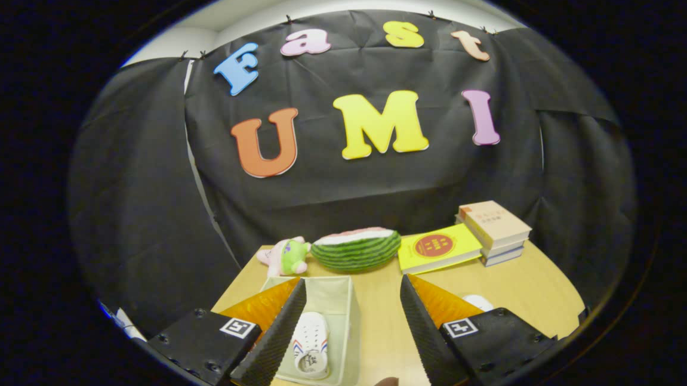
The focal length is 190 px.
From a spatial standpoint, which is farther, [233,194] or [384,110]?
[233,194]

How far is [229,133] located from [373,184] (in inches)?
28.47

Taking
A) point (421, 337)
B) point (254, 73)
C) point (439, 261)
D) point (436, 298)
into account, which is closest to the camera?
point (421, 337)

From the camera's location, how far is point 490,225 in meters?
0.488

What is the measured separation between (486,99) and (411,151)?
50.2cm

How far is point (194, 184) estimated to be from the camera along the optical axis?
775 millimetres

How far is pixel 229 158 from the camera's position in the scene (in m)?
0.787

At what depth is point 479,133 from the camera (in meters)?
0.635

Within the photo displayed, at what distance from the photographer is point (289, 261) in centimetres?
55.6

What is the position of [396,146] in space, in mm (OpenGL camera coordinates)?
(202, 208, -703)

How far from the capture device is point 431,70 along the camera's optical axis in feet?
1.918

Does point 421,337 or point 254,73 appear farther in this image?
point 254,73

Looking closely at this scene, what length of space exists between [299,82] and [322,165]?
1.414 feet

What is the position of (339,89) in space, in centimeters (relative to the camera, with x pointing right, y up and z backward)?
(-2.3, 47.4, -66.2)

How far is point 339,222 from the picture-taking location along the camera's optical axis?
807 mm

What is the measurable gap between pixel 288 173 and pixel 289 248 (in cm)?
35.9

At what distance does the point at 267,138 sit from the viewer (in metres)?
0.750
